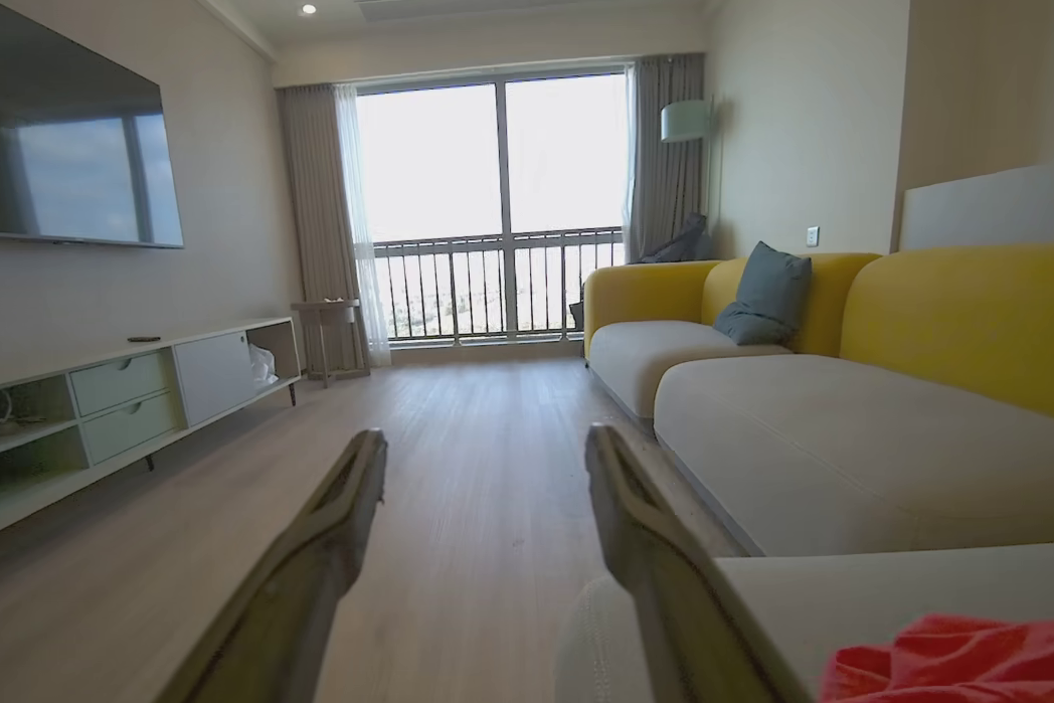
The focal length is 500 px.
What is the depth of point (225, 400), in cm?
205.1
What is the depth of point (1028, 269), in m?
0.920
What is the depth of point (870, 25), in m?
1.617
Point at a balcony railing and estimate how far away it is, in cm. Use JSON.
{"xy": [470, 288], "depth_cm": 355.0}
